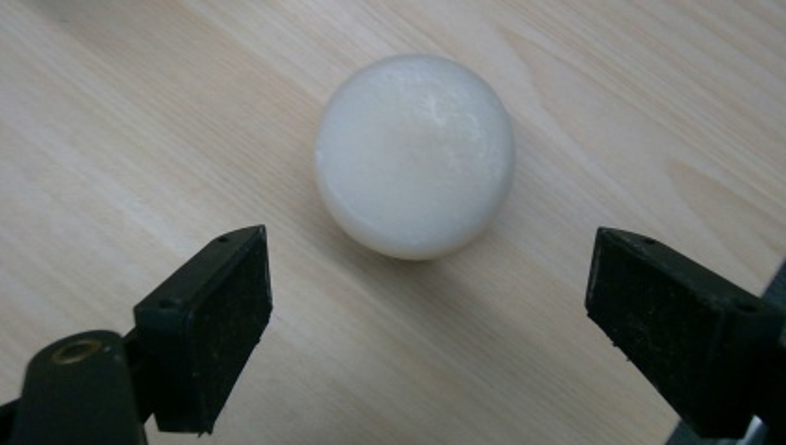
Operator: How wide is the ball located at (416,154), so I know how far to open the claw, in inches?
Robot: 2.4
